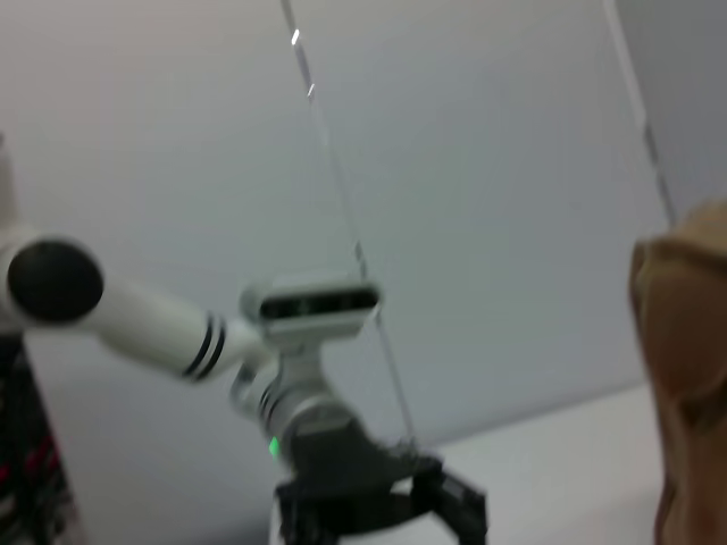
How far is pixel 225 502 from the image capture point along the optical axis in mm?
867

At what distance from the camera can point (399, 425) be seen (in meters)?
0.885

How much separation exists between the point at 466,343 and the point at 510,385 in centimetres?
8.2

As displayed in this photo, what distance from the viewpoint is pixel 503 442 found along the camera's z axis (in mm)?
852

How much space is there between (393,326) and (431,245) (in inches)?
4.53

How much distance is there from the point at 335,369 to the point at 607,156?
0.458 meters

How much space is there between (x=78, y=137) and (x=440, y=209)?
44.9 centimetres

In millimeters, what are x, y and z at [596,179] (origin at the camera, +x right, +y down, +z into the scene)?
(300, -125, 921)

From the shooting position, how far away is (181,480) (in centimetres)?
86.0

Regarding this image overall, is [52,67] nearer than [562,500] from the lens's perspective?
No

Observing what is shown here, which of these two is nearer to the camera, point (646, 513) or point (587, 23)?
point (646, 513)

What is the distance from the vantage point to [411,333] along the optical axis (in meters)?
0.885

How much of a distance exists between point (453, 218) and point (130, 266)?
40.7 cm

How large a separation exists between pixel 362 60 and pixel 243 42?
0.149 meters

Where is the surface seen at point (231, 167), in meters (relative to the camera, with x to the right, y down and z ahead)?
(-0.173, -0.132, 0.853)

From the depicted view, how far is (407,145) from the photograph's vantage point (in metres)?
0.884

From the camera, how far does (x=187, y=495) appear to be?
86.1 centimetres

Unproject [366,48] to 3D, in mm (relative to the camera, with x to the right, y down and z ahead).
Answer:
(-6, -287, 878)

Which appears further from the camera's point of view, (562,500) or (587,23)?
(587,23)

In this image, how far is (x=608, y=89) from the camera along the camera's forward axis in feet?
3.035

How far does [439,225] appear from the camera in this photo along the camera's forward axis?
89.0 centimetres
